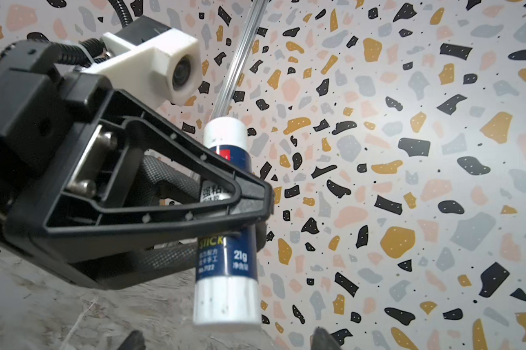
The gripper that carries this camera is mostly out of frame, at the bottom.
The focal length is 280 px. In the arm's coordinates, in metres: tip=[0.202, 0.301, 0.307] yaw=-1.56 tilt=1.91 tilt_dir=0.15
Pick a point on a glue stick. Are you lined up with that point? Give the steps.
Glue stick: at (227, 281)
Spot straight below the gripper: (225, 343)
Gap right in the picture ≈ -0.006 m
Gap up in the picture ≈ 0.005 m
Picture right, in the arm's axes = (cos(yaw), sin(yaw)) = (cos(-1.56), sin(-1.56)) = (0.011, -1.000)
Picture up, in the arm's axes = (-sin(yaw), cos(yaw)) = (1.000, 0.011)
Move = gap right * picture right + gap up * picture up = -0.006 * (0.011, -1.000) + 0.005 * (1.000, 0.011) = (0.005, 0.006) m
New position = tip + move = (0.202, 0.301) + (0.005, 0.006) = (0.207, 0.307) m
Length of the move = sqrt(0.005^2 + 0.006^2) = 0.008 m
Lined up (within 0.02 m)? 0.008 < 0.02, so yes
